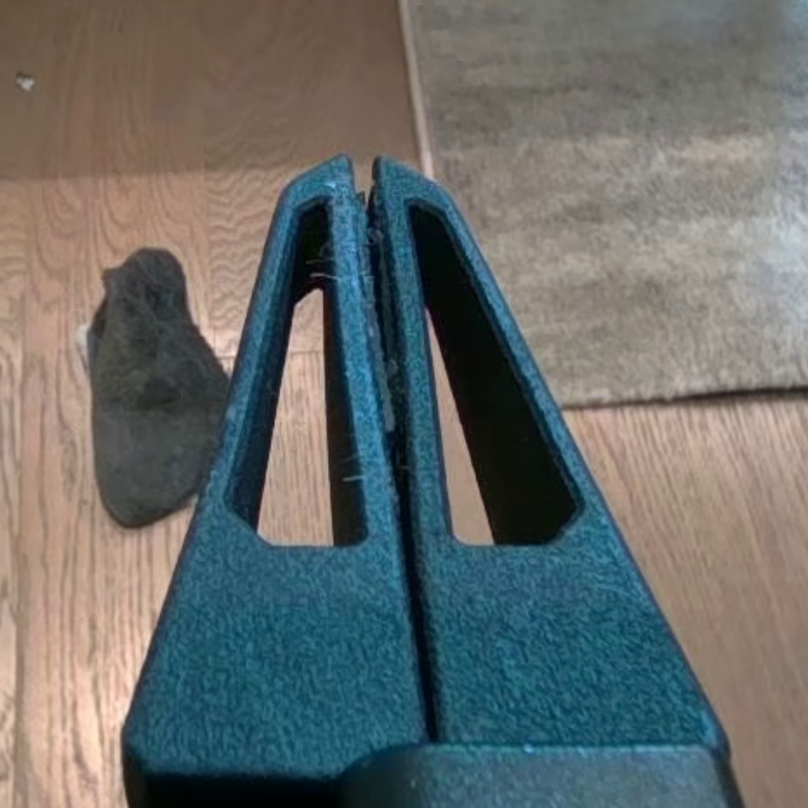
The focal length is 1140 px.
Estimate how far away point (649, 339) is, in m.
0.747
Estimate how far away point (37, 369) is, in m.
0.740
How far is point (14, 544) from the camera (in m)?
0.690
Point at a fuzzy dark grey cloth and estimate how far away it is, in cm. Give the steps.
Location: (160, 383)
Endpoints: (151, 248), (166, 516)
Apparent size = sqrt((166 - 151)^2 + (516 - 248)^2) = 268 px
Physical size ≈ 16.2 cm
Distance = focal length * physical size / apparent size = 1140 * 16.2 / 268 = 68.9 cm
